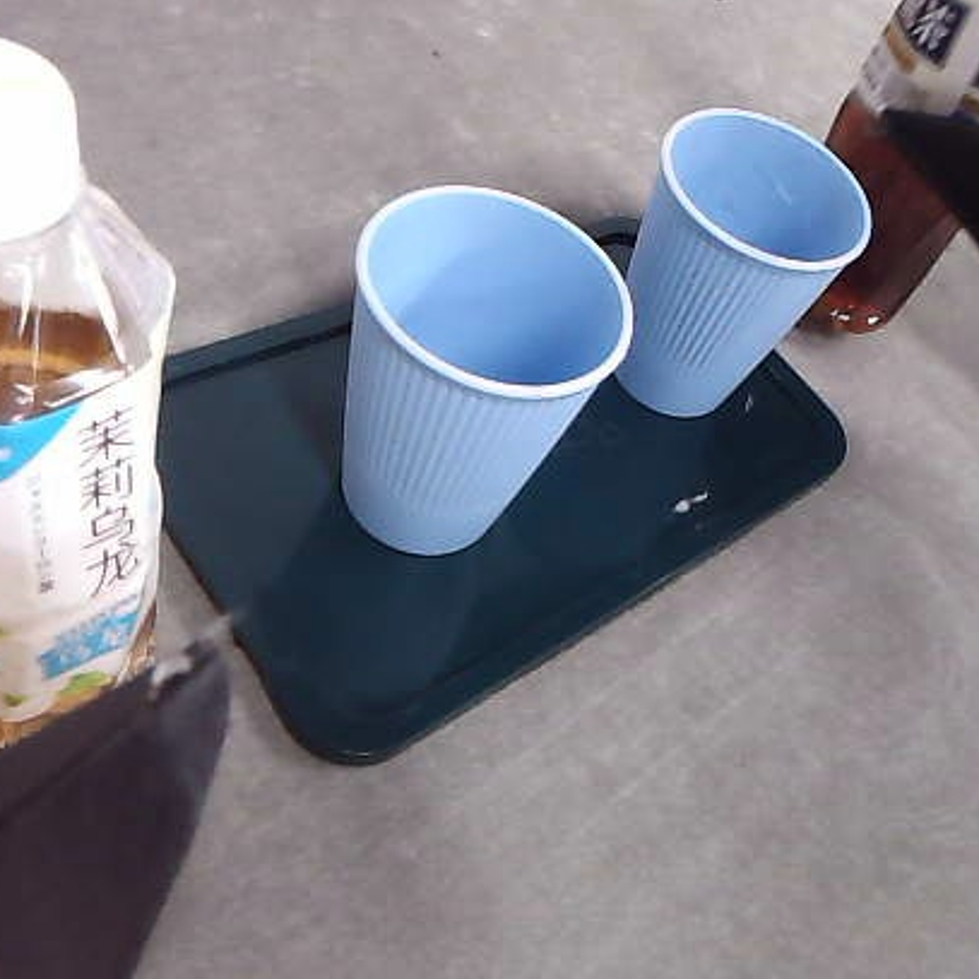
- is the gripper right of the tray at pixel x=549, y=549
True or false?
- True
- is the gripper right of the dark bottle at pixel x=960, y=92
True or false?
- False
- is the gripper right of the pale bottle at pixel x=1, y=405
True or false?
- True
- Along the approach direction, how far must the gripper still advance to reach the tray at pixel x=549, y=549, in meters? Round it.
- 0.25 meters
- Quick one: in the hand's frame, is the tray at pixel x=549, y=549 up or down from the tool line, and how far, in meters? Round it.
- Down 0.12 meters
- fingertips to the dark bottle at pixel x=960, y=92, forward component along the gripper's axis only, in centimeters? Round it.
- 33 centimeters
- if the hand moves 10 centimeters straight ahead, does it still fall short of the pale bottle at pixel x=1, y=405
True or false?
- False
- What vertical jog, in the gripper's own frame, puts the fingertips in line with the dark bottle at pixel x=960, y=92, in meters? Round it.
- Up 0.04 meters
